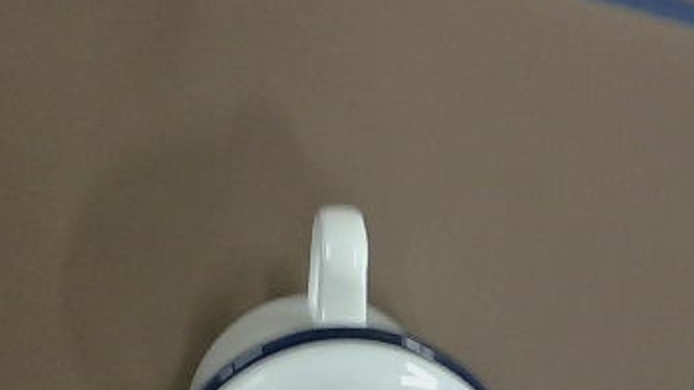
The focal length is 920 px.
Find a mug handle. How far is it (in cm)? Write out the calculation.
Location: (341, 239)
Endpoints: (311, 265), (366, 265)
Size in the image = 366 - 311 = 55 px
Physical size ≈ 1.7 cm
Depth = focal length * physical size / size in the image = 920 * 1.7 / 55 = 28.4 cm
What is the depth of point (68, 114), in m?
0.344
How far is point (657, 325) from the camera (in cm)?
35.9
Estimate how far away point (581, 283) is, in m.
0.357
